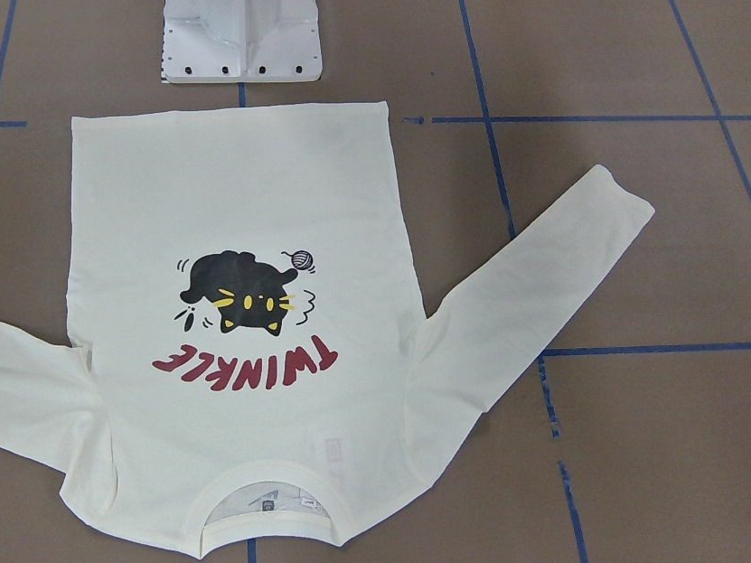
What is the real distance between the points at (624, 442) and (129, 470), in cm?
63.5
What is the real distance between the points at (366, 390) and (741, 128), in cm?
80.1
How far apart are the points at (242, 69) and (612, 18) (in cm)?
68.7
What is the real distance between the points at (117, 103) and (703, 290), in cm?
94.0
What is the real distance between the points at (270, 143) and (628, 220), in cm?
56.3
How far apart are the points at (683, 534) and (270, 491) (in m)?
0.51
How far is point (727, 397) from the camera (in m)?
0.84
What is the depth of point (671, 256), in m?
0.93
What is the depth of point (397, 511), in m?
0.76
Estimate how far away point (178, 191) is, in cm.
93.4
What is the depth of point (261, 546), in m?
0.74
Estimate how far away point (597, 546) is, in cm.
75.7
